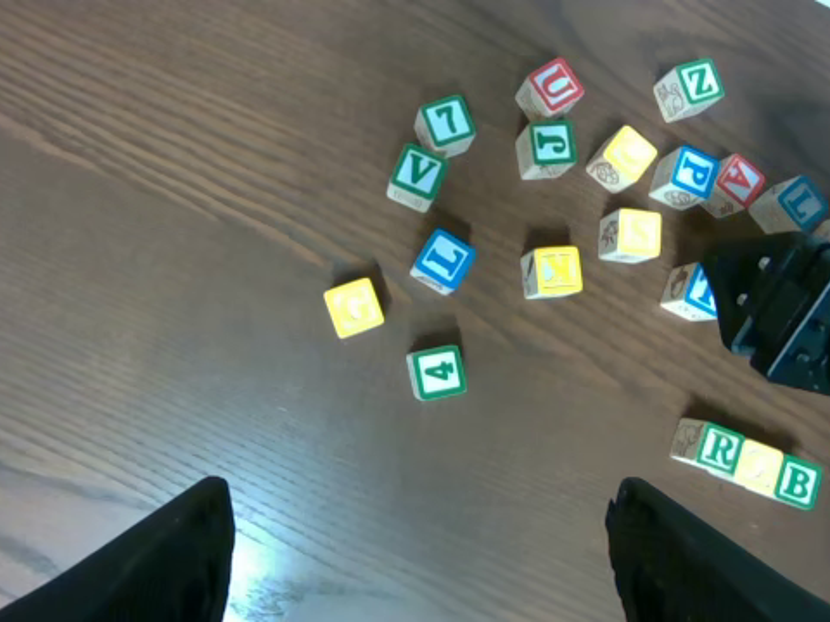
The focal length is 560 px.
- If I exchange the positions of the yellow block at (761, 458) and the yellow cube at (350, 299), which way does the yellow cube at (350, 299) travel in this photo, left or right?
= right
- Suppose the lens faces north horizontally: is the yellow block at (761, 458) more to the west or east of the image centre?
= east
